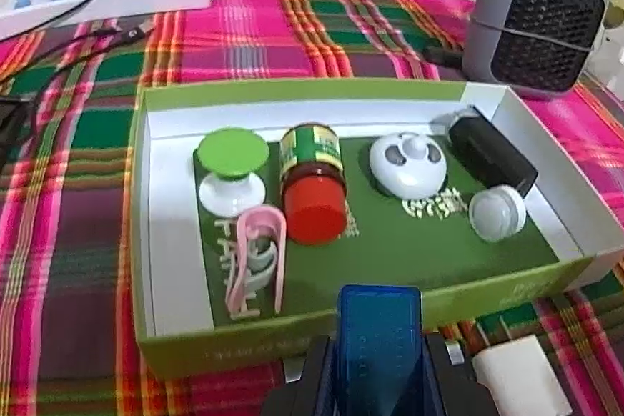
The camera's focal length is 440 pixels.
Input: Where should a highlight box go to cover the power strip, left or right?
Output: Left.
Input: To drag a cursor across this photo from the red-lidded jar to the white charger block at (517, 384), which way would you move the mouse, left or right?
Output: Right.
Input: If the red-lidded jar tows the black block at (492, 152) behind it, which way is the pair heading in the image, left or right?
Output: Left.
Input: Suppose the image were accidentally flipped horizontally. Would the black block at (492, 152) then show up to the left or right of the power strip?
Output: Left.
Input: If the camera fired its flash, would the power strip catch less of that light than the green-topped knob?
Output: Yes.
Input: If a robot mixed up left and right and fetched what it thought was the right one of the white cap at (497, 213) and the green-topped knob in this image, which would it bring, the green-topped knob or the white cap at (497, 213)?
Output: The green-topped knob.
